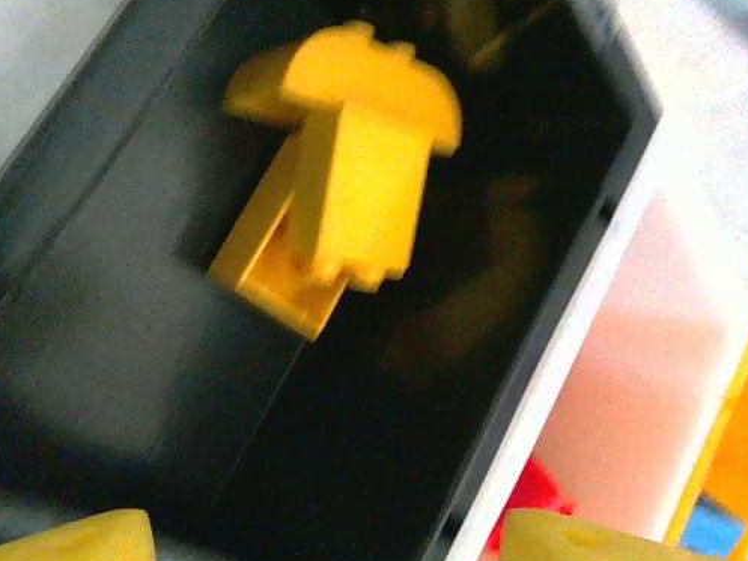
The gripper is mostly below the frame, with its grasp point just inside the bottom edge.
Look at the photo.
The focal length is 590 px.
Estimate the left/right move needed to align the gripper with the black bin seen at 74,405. Left 6.7 centimetres
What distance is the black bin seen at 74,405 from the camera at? About 15.9 centimetres
